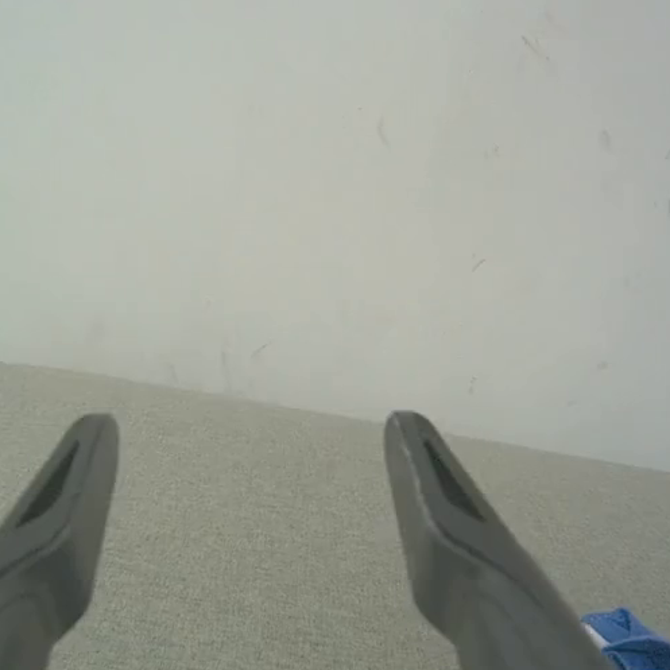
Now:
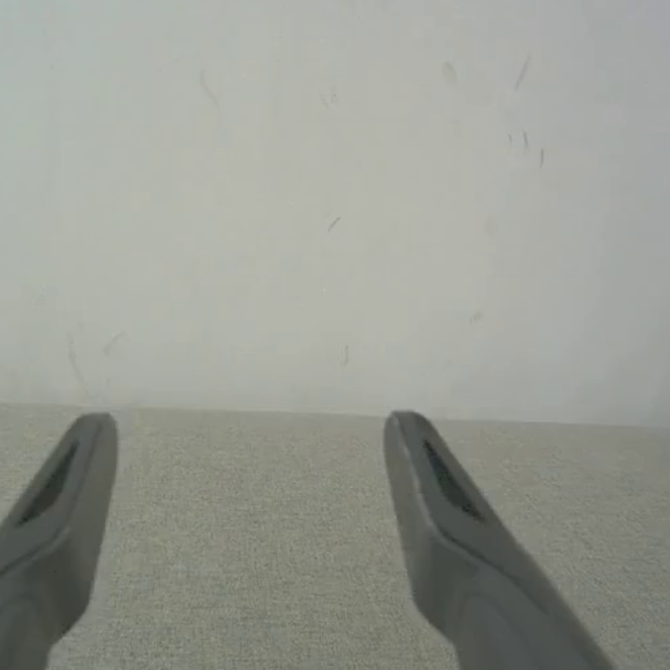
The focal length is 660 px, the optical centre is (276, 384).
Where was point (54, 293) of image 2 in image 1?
[219, 299]
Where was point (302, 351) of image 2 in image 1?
[431, 377]
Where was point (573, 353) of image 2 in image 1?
out of view
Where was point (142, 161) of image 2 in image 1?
[315, 192]
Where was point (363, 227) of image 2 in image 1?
[505, 270]
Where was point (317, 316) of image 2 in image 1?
[450, 346]
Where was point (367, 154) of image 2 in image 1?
[518, 205]
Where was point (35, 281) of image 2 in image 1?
[205, 286]
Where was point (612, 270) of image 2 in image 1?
out of view
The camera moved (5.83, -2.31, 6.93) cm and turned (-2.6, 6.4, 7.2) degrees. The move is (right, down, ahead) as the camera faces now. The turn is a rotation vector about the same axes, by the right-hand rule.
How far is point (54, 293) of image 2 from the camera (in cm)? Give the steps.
Same point in image 1: (219, 299)
Lens distortion: small
Without the rotation = (219, 299) rotated by (2.6, -6.4, -7.2) degrees = (131, 279)
Shift in x = 131 - 54 = 77 px
Pixels from centre = 131 - 276 = -145 px
Depth = (focal length × move right - pixels from centre × move ahead) / shift = (660 × 5.83 - (-145) × 6.93) / 77 = (3847.8 - (-1004.85)) / 77 = 4852.65 / 77 = 63.0 cm
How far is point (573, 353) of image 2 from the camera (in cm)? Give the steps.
Same point in image 1: out of view, so can't triangulate
Depth ≈ 68.1 cm
